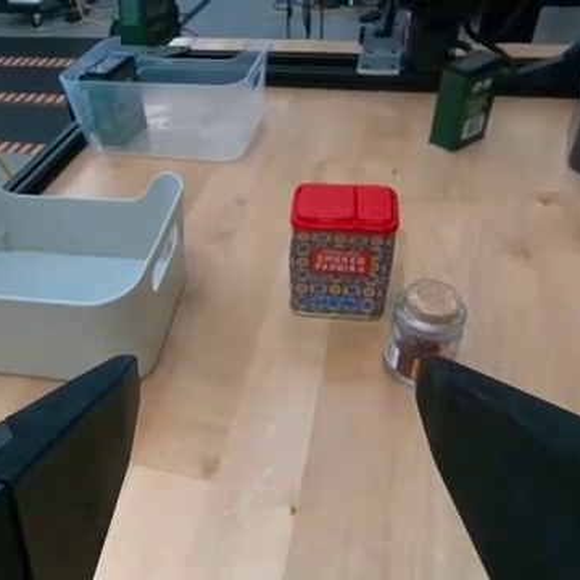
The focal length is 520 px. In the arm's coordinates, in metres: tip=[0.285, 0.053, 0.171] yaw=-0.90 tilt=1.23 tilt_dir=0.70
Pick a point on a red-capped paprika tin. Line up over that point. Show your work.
Red-capped paprika tin: pixel (343, 215)
Going straight down, the gripper lands: below the image
Error right in the image ≈ 0.054 m
Error up in the image ≈ 0.203 m
Image right, in the arm's axes = (cos(yaw), sin(yaw)) = (cos(-0.90), sin(-0.90)) = (0.622, -0.783)
Image up, in the arm's axes = (-sin(yaw), cos(yaw)) = (0.783, 0.622)
Move = error right * image right + error up * image up = 0.054 * (0.622, -0.783) + 0.203 * (0.783, 0.622) = (0.193, 0.084) m
Goal = tip + move = (0.285, 0.053) + (0.193, 0.084) = (0.478, 0.137) m
Length of the move = sqrt(0.193^2 + 0.084^2) = 0.210 m
Lined up before moving (within 0.02 m)? 0.210 >= 0.02, so no
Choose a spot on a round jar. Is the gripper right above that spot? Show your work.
Round jar: pixel (429, 313)
Going straight down, the gripper lands: below the image
Error right in the image ≈ 0.091 m
Error up in the image ≈ 0.141 m
Image right, in the arm's axes = (cos(yaw), sin(yaw)) = (cos(-0.90), sin(-0.90)) = (0.622, -0.783)
Image up, in the arm's axes = (-sin(yaw), cos(yaw)) = (0.783, 0.622)
Move = error right * image right + error up * image up = 0.091 * (0.622, -0.783) + 0.141 * (0.783, 0.622) = (0.167, 0.016) m
Goal = tip + move = (0.285, 0.053) + (0.167, 0.016) = (0.452, 0.069) m
Length of the move = sqrt(0.167^2 + 0.016^2) = 0.168 m
Lined up (within 0.02 m)? 0.168 >= 0.02, so no
